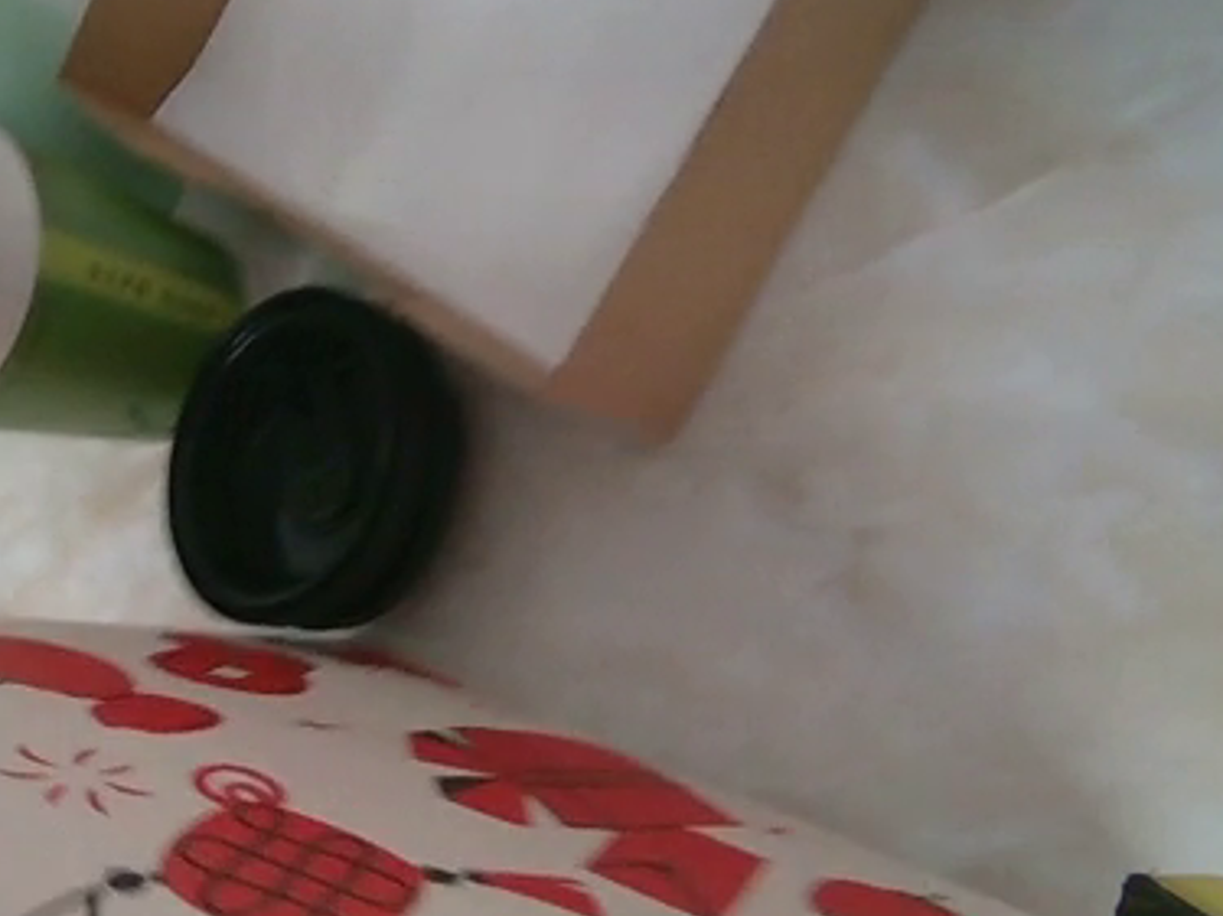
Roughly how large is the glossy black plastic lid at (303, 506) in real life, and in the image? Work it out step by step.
True size ~ 8.4 cm
Opposite edges: (275, 623), (355, 300)
Size in the image = sqrt((355 - 275)**2 + (623 - 300)**2) = 333 px
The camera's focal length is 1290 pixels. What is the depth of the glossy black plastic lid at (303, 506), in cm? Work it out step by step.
Distance = focal length * true size / size in the image = 1290 * 8.4 / 333 = 32.5 cm
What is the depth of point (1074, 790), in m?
0.247
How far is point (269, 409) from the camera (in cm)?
35.6
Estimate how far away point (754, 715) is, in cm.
28.6
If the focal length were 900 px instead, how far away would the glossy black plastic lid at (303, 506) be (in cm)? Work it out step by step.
Distance = focal length * true size / size in the image = 900 * 8.4 / 333 = 22.7 cm
